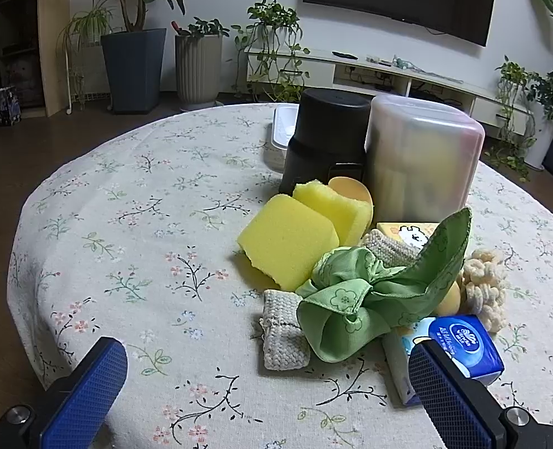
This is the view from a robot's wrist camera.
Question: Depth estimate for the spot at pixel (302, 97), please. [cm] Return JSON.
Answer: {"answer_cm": 31}

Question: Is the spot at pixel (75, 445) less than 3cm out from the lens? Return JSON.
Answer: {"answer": false}

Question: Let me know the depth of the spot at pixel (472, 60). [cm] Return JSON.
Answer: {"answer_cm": 198}

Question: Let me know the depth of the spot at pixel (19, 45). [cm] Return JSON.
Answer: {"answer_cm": 166}

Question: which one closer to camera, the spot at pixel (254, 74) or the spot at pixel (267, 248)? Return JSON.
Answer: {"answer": "spot at pixel (267, 248)"}

